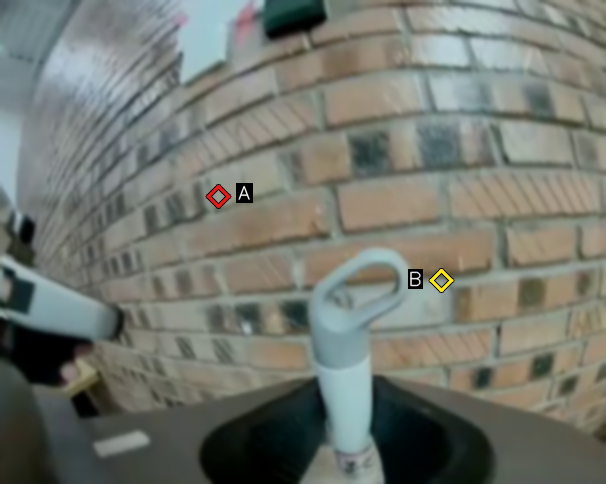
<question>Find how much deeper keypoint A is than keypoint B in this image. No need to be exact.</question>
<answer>99 millimetres</answer>
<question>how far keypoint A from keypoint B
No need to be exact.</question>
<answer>308 millimetres</answer>
